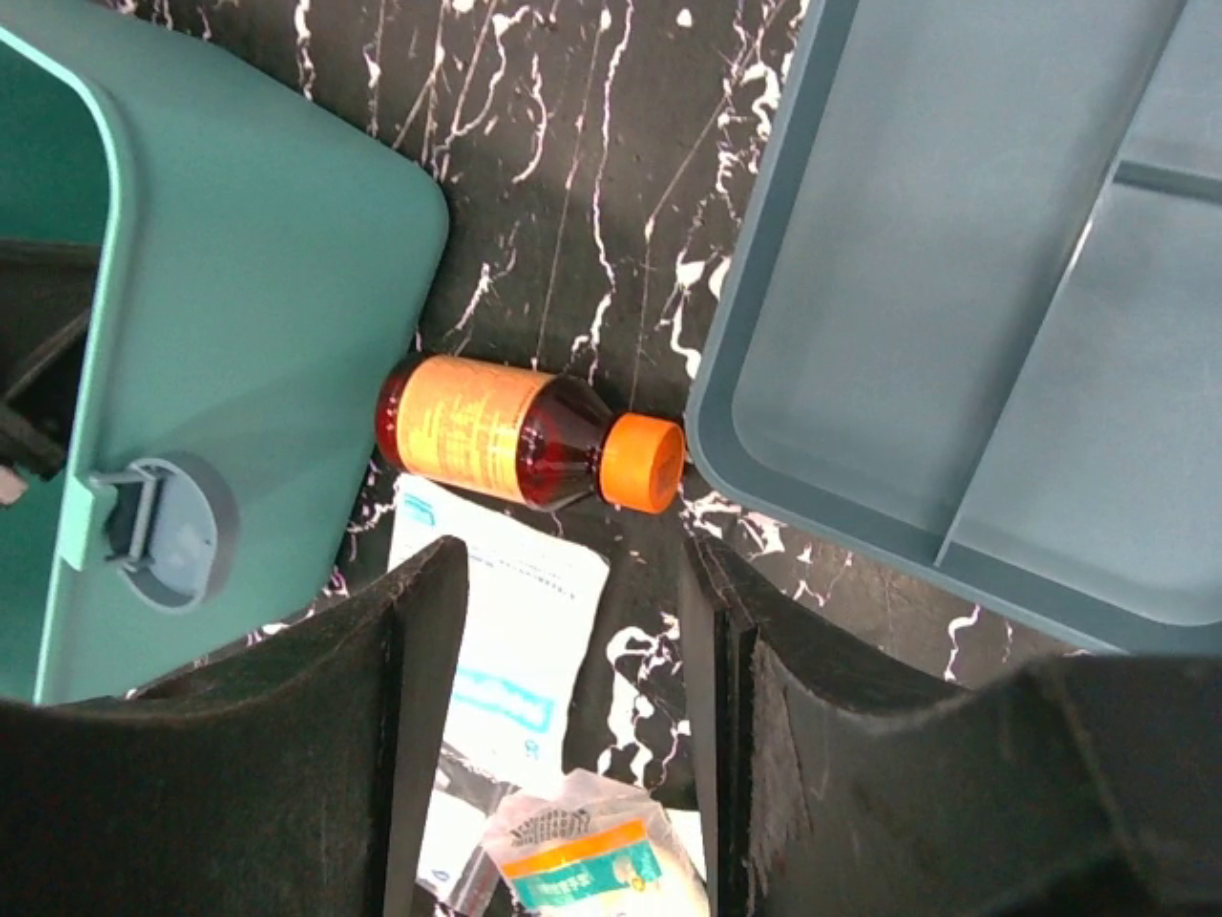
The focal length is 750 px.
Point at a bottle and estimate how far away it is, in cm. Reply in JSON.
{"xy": [527, 438], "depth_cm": 22.7}
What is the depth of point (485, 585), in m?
0.280
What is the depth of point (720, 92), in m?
0.222
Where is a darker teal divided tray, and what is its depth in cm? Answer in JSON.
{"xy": [961, 381], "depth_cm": 20.6}
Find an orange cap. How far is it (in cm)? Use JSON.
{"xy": [642, 449], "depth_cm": 22.0}
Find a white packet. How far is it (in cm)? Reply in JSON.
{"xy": [592, 849], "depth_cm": 27.7}
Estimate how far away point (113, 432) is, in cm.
19.6
